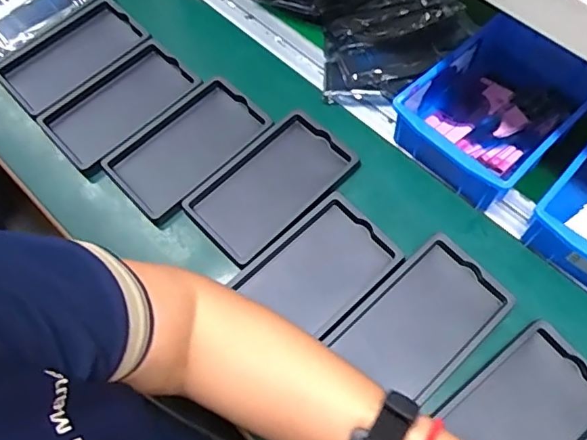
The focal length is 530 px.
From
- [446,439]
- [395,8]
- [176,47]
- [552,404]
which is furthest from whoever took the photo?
[176,47]

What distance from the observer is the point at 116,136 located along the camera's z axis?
1.780 feet

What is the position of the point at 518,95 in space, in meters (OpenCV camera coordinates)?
(0.231, -0.128, 0.542)

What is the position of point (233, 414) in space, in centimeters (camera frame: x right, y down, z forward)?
(-4.0, 13.0, 35.3)

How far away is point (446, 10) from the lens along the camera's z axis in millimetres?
584

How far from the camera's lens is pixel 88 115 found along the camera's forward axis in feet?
1.88

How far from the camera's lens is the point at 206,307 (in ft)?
1.18

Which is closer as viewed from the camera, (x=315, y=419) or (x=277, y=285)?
(x=315, y=419)

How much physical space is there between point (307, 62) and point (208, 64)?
0.13m

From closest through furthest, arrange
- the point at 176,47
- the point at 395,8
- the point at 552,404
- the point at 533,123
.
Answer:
the point at 552,404 → the point at 533,123 → the point at 395,8 → the point at 176,47

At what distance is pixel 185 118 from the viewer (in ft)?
1.87

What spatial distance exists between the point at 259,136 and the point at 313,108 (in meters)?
0.07

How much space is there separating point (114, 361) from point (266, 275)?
0.663 ft

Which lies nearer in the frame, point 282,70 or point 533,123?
point 533,123

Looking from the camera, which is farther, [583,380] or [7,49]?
[7,49]

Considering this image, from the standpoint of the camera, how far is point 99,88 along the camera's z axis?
0.58 m

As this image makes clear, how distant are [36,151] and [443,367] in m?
0.45

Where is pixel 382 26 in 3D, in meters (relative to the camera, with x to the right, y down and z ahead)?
(0.101, -0.218, 0.596)

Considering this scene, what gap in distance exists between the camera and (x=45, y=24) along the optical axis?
0.62m

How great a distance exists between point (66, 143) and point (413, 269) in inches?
14.66

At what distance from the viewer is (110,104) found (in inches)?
22.91

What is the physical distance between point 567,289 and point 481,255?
8.2 centimetres

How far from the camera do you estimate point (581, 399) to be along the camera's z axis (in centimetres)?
42.9
